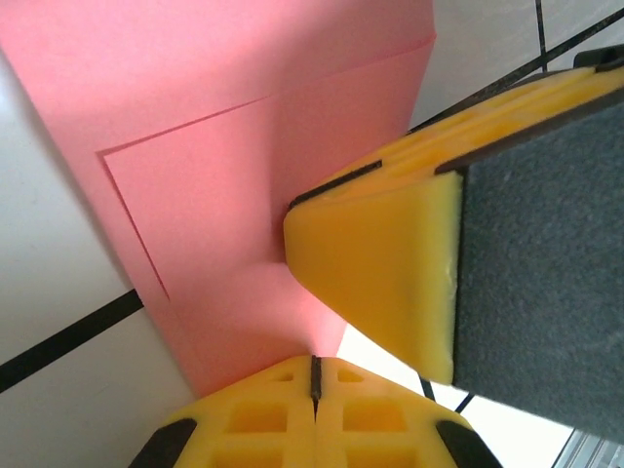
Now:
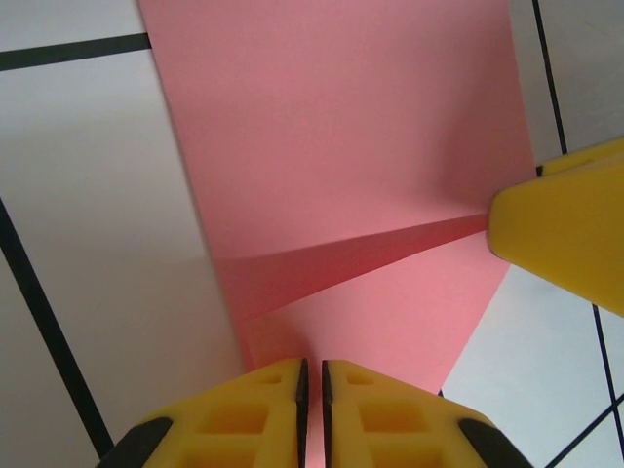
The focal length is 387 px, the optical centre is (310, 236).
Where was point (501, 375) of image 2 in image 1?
hidden
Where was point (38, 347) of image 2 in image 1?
out of view
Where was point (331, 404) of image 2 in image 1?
on the gripper
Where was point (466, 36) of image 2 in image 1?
out of view
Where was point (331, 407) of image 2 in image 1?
on the gripper
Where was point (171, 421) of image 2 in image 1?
on the gripper
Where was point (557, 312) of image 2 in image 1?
hidden
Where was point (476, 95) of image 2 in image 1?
out of view
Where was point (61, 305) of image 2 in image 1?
out of view
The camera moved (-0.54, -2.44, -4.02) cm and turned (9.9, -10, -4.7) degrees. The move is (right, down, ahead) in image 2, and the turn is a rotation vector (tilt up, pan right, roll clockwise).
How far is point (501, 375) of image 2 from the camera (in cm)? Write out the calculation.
Match in image 1: hidden, so can't triangulate
Depth by eye ≈ 15.5 cm
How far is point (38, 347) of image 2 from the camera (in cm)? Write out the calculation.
Match in image 1: out of view, so can't triangulate
Depth by eye ≈ 8.9 cm
